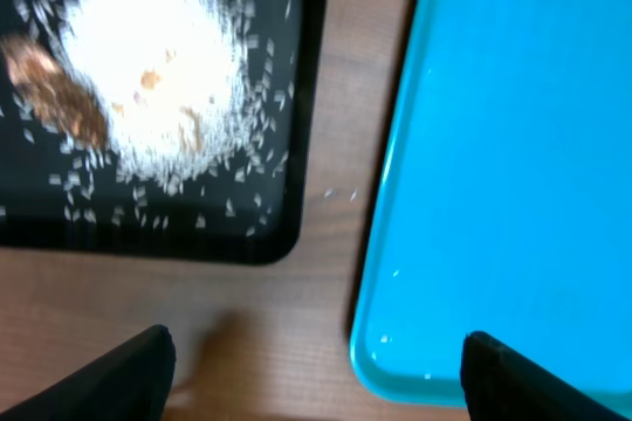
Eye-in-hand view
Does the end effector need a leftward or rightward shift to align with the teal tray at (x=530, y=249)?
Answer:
Right
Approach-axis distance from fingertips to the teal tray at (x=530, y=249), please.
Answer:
Roughly 18.2 cm
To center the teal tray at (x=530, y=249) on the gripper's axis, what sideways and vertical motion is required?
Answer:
Right: 16.5 cm, down: 8.4 cm
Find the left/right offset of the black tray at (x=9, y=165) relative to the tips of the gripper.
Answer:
Left: 19.5 cm
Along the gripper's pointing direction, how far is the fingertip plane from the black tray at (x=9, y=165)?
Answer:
Roughly 15.4 cm
